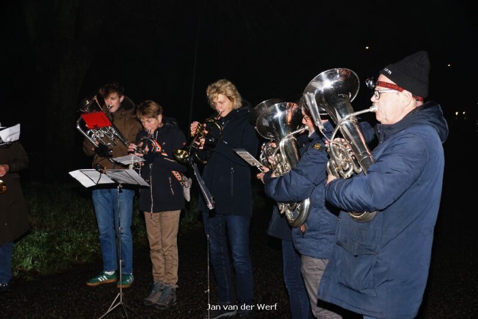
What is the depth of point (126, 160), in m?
4.398
